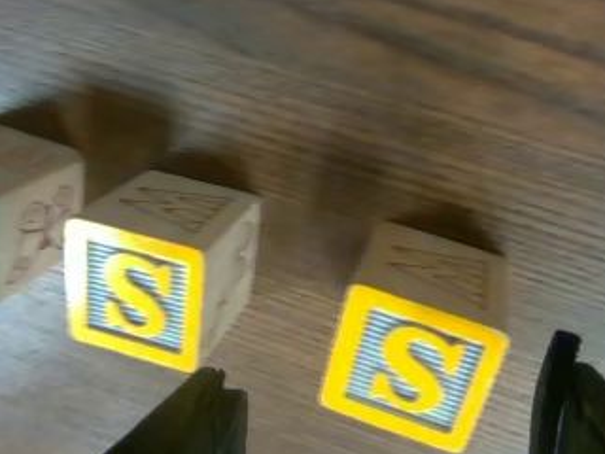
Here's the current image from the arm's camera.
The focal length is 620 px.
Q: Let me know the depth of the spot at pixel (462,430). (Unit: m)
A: Roughly 0.117 metres from the viewpoint.
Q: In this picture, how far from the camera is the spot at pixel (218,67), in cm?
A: I'd say 13.8 centimetres.
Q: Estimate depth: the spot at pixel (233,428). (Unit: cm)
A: Roughly 9.4 centimetres.
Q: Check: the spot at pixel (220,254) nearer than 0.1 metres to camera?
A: no
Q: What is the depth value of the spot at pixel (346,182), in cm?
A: 14.0 centimetres or so.
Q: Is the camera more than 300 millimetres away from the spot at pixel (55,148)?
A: no
